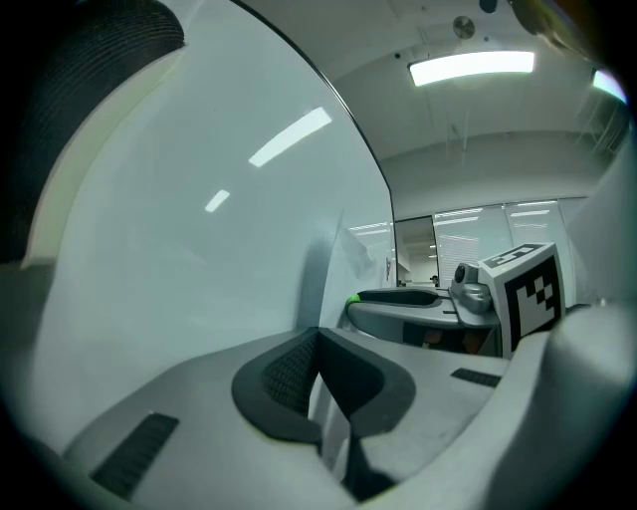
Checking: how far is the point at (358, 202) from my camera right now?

8.7 in.

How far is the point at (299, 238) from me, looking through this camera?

4.3 in.

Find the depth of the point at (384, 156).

91.7 in.

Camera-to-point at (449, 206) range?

72.7 in.

